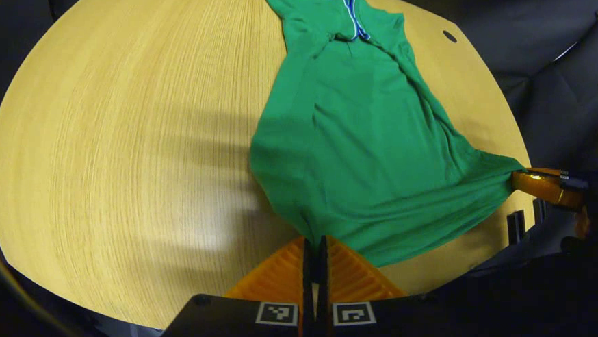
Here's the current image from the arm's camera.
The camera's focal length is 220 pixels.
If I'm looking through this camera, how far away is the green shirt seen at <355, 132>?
22.7 cm

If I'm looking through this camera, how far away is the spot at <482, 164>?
24.9 cm

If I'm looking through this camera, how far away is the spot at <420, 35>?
34.6 cm

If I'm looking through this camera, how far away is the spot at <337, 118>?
22.8 cm

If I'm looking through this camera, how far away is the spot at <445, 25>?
39.4 cm

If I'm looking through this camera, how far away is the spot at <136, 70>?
18.9 cm

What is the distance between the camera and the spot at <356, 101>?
24.1 cm

